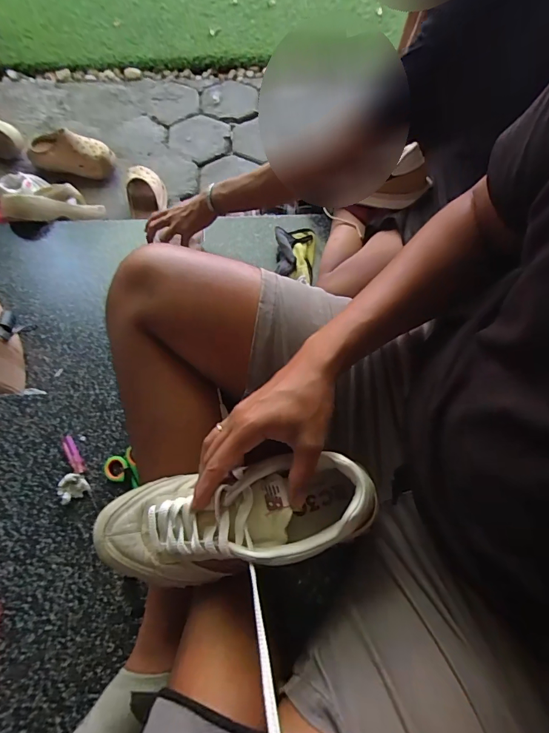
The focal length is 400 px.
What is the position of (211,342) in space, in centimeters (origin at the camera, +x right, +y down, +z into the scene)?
(-7.1, -2.7, 44.9)

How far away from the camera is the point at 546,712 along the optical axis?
0.299m

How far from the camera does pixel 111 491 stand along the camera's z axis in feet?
1.811

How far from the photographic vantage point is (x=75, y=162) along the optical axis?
114.5 centimetres

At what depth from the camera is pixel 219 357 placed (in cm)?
45.3

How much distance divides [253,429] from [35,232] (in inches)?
35.79

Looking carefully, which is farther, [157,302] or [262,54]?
[262,54]

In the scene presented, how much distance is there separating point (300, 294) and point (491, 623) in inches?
13.68

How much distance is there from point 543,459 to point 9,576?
2.013ft

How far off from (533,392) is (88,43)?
1923 mm

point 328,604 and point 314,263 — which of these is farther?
point 314,263

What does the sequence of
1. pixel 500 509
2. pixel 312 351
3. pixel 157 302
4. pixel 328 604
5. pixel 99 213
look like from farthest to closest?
pixel 99 213 → pixel 328 604 → pixel 157 302 → pixel 312 351 → pixel 500 509

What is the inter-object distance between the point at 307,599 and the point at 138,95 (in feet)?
5.130

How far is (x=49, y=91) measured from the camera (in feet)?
4.463

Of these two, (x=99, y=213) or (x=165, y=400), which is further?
(x=99, y=213)

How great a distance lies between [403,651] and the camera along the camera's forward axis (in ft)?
1.070

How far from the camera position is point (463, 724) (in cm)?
29.2

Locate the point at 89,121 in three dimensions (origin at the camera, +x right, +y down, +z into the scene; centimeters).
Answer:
(-61.2, -80.8, 131.4)

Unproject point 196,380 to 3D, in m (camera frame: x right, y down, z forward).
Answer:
(-0.089, 0.016, 0.455)

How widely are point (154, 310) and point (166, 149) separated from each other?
1024 millimetres

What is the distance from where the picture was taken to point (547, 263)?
0.240 metres

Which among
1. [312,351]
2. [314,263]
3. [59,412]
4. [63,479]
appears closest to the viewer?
[312,351]

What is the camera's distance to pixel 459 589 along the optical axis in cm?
32.5
